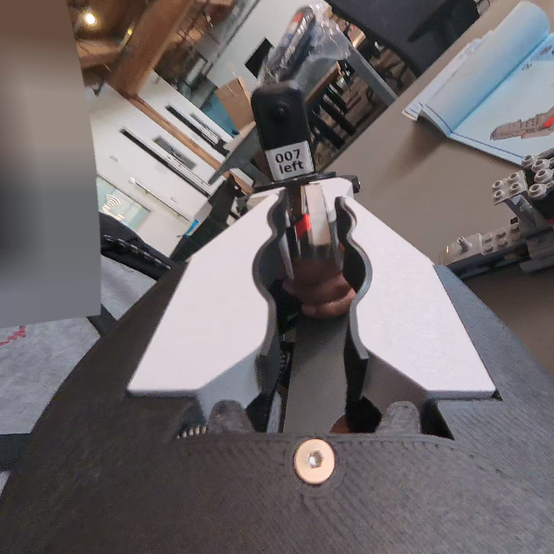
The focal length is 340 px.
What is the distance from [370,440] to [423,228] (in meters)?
0.26

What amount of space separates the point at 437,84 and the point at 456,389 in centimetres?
48.7

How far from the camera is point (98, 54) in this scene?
4518 millimetres

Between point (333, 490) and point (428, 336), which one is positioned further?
point (428, 336)

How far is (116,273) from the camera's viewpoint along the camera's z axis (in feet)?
1.14

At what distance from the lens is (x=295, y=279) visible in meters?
0.28

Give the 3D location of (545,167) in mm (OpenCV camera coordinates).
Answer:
(129, -52, 141)

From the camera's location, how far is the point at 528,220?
0.16 m

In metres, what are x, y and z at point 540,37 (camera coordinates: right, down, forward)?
(0.246, -0.222, 0.260)

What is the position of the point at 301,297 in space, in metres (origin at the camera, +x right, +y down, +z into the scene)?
(0.022, 0.015, 0.282)

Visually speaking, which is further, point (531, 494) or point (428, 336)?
point (428, 336)

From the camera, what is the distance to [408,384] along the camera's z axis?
6.7cm

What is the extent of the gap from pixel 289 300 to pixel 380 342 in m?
0.29

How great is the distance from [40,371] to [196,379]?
22.9 centimetres

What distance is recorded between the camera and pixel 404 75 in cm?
315.5

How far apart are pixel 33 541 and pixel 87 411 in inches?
0.69

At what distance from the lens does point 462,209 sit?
0.806ft

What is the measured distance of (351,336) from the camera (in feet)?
0.25

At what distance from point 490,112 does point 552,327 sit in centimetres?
22.9

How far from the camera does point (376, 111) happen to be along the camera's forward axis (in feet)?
11.16
